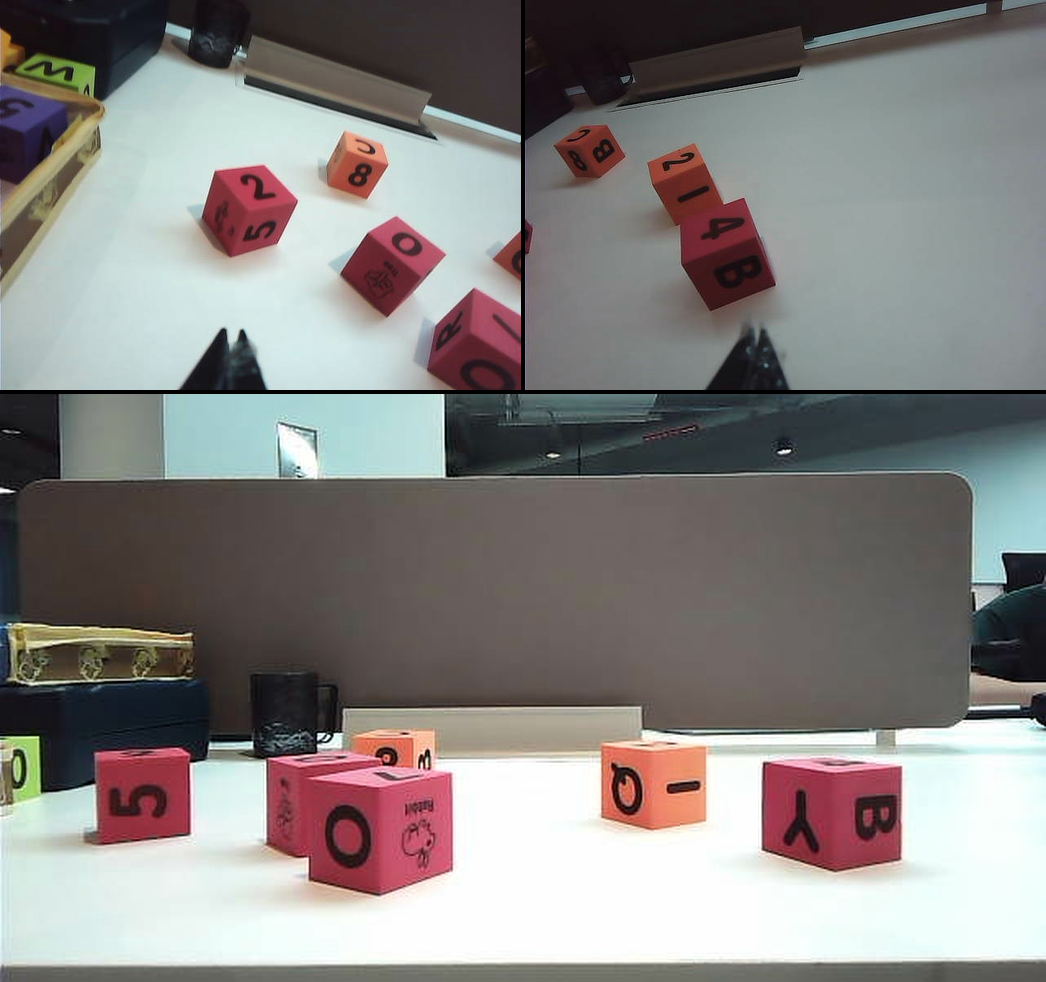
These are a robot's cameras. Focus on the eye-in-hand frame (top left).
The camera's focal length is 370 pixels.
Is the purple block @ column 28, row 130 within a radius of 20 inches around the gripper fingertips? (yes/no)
yes
